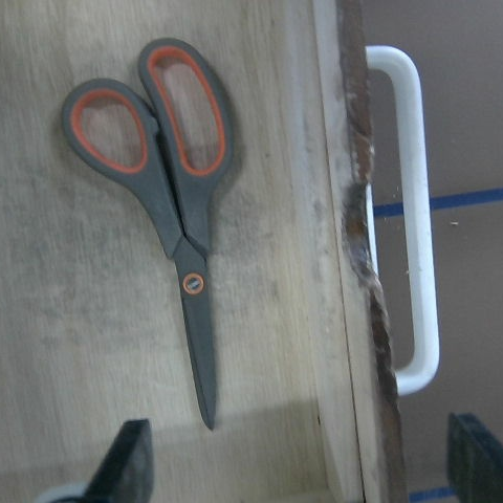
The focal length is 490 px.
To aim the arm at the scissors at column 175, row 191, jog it 5.5 cm to the left and 8.0 cm up.
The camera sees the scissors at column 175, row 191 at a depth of 24.5 cm.
